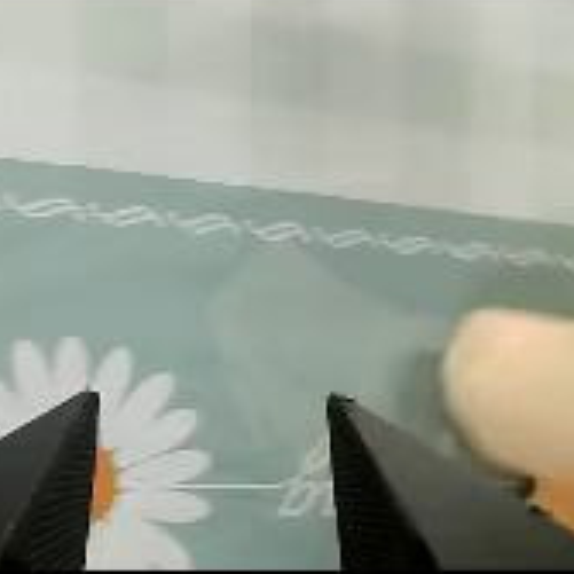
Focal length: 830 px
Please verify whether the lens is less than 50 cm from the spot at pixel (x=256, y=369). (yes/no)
yes
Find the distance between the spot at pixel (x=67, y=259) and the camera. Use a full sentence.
The distance between the lens and the spot at pixel (x=67, y=259) is 34.0 cm.
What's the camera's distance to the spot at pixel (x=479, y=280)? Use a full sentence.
The camera is separated from the spot at pixel (x=479, y=280) by 42.9 cm.
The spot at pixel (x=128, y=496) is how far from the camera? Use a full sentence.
The camera sees the spot at pixel (x=128, y=496) at a depth of 34.6 cm.
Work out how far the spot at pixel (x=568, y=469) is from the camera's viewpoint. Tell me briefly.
The spot at pixel (x=568, y=469) sits 39.6 cm from the camera.
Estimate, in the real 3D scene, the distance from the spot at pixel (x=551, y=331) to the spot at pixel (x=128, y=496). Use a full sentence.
Measured in 3D, the distance from the spot at pixel (x=551, y=331) to the spot at pixel (x=128, y=496) is 21.3 cm.
